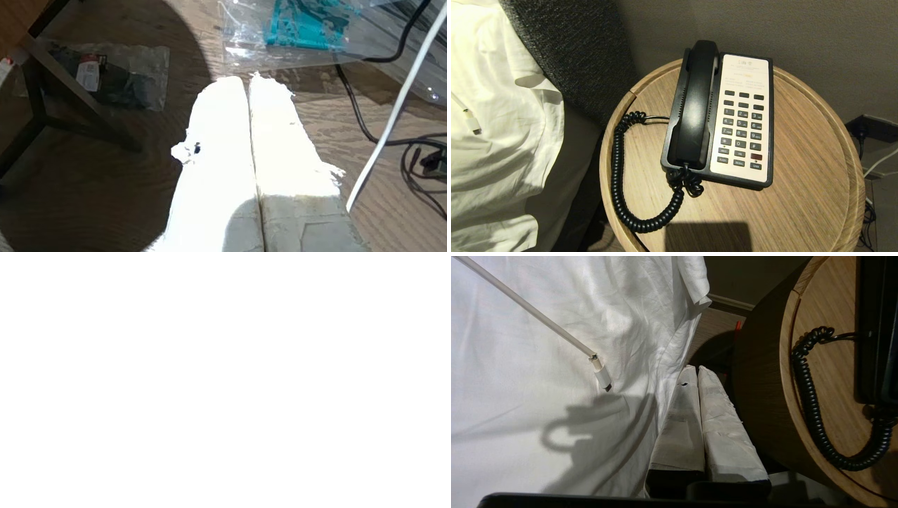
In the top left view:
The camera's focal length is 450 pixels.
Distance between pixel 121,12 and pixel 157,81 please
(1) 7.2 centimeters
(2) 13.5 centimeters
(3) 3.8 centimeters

(2)

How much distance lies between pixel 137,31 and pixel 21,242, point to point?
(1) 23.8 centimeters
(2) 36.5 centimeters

(2)

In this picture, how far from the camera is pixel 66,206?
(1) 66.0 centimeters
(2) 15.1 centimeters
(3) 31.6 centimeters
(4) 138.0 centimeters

(1)

